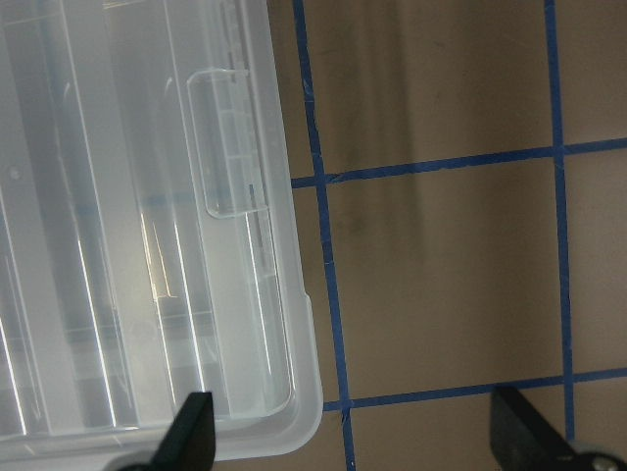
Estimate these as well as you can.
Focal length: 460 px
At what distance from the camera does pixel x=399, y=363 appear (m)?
0.481
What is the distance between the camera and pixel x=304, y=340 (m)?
0.303
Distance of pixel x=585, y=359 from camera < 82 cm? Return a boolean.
true
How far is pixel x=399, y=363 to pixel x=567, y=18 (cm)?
37.8
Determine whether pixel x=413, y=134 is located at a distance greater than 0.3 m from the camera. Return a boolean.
true
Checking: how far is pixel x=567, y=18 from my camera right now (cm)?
43.3
